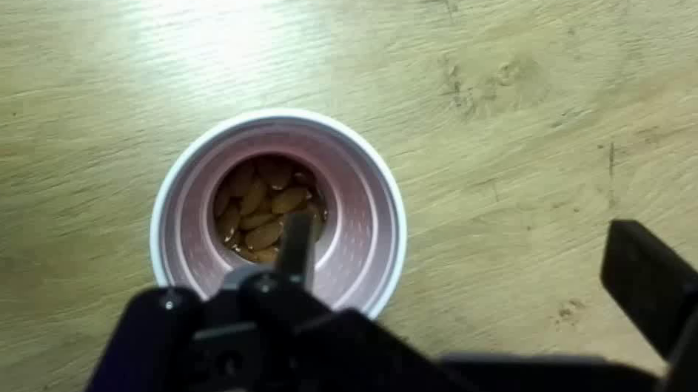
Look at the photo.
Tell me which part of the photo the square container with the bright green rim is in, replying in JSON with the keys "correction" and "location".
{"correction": "The container is round and its rim is white, not square with a green rim.", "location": "left of center"}
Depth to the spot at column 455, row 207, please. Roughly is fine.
34 centimeters.
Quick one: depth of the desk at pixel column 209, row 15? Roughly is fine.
31 centimeters.
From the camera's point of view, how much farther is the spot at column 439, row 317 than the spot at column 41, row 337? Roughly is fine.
5 centimeters.
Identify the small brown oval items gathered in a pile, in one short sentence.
They look like almonds.
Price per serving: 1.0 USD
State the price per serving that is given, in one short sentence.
The price per serving is 1.0 USD.
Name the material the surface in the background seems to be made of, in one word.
Wood
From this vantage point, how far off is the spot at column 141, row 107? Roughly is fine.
30 centimeters.
